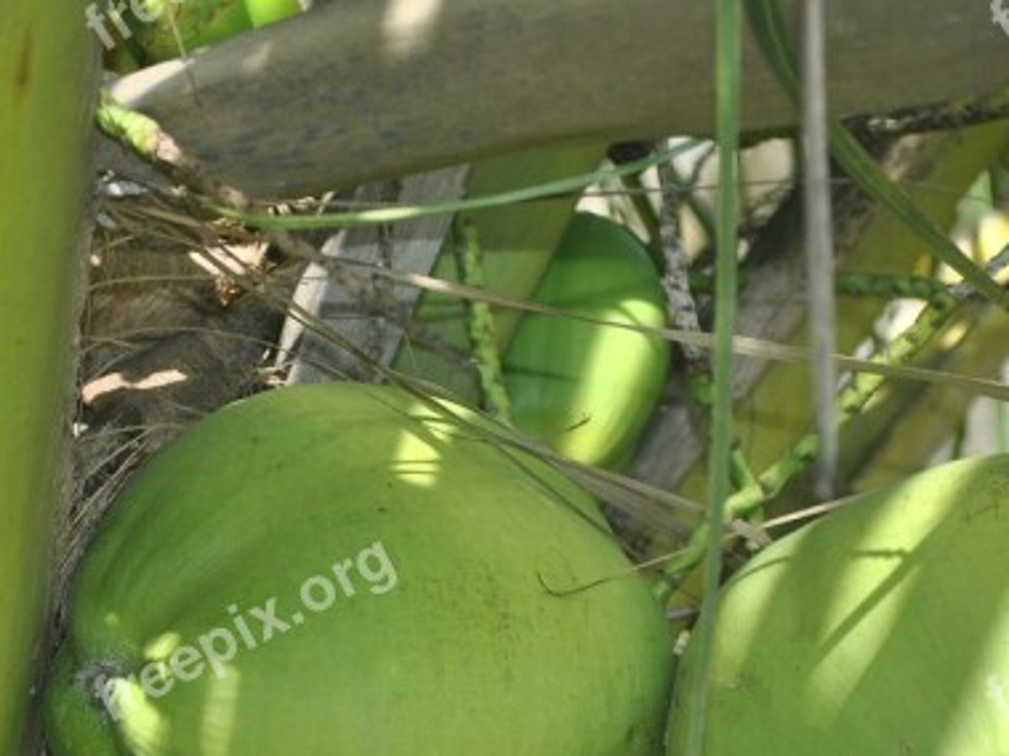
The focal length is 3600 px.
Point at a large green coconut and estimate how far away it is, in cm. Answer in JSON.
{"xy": [360, 666], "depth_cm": 126.5}
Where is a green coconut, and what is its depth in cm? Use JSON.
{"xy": [965, 698], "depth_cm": 123.2}
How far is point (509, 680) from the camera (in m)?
1.285
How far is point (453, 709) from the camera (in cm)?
127.3
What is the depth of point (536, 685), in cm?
129.1
